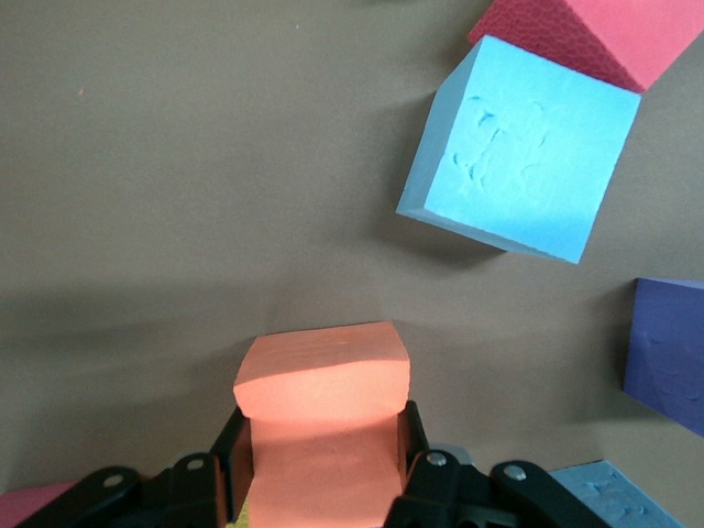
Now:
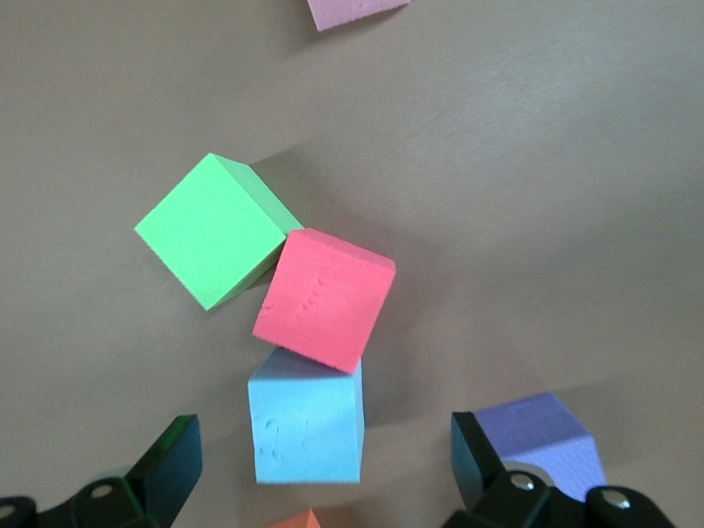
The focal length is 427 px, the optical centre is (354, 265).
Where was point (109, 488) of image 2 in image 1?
on the gripper
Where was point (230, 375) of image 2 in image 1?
[363, 97]
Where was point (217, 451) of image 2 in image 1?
[293, 204]
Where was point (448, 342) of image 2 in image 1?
[664, 171]
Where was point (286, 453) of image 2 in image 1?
[491, 178]
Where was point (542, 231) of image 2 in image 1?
out of view
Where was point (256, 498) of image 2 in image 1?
[321, 296]
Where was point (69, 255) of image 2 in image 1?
out of view
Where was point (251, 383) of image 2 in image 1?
[489, 40]
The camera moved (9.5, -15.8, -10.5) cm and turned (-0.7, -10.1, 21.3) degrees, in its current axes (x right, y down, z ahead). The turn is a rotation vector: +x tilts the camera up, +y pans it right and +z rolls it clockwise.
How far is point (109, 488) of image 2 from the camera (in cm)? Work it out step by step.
In image 1: it moves with the camera, so can't triangulate
Estimated depth ≈ 10.3 cm
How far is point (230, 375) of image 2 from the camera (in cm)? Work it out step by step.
In image 1: (363, 97)
Lens distortion: small
Corrected for the turn = (363, 97) rotated by (0.7, 10.1, -21.3) degrees = (374, 84)
Parallax in y = 84 − 375 = -291 px
Pixels from centre = 84 − 265 = -181 px
Depth = (focal length × move down − pixels from centre × move ahead) ÷ parallax = (427 × (-15.8) − (-181) × (-10.5)) ÷ (-291) = (-6746.6 − 1900.5) ÷ (-291) = -8647.1 ÷ (-291) = 29.7 cm
